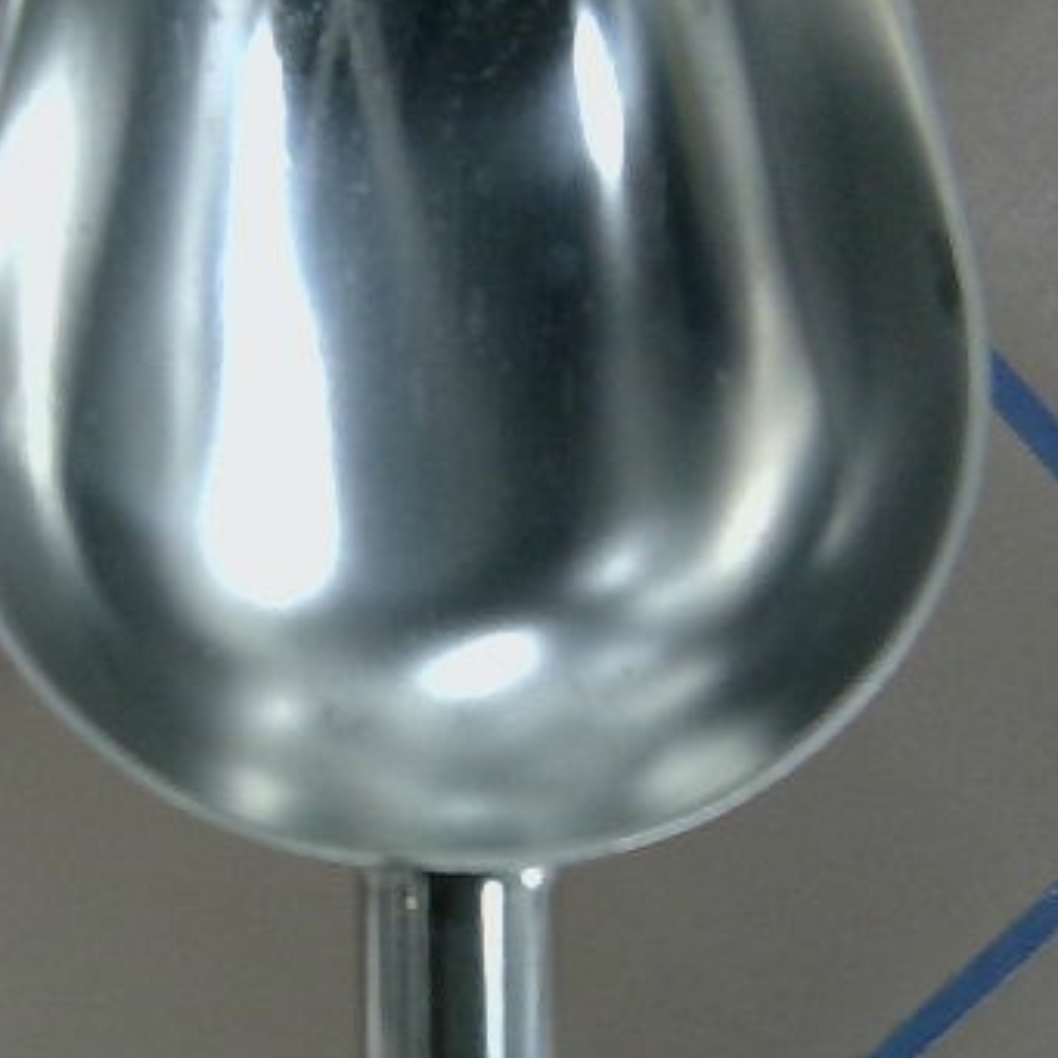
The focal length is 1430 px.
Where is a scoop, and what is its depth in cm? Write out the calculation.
Position in the image: (457, 383)
Opposite edges: (20, 660), (895, 660)
Span in pixels = 895 - 20 = 875 px
Physical span: about 9.0 cm
Distance from the camera = focal length * physical span / span in pixels = 1430 * 9.0 / 875 = 14.7 cm
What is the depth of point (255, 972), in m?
0.375
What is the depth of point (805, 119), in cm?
15.9
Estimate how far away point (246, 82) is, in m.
0.150
